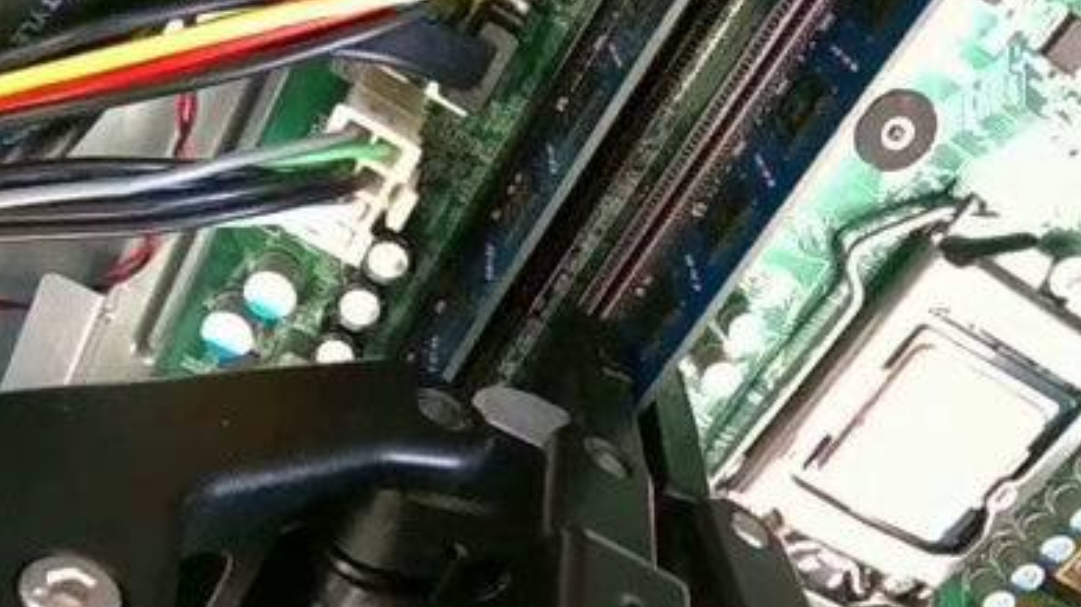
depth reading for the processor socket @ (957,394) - 7 in.
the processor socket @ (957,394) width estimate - 2 in.
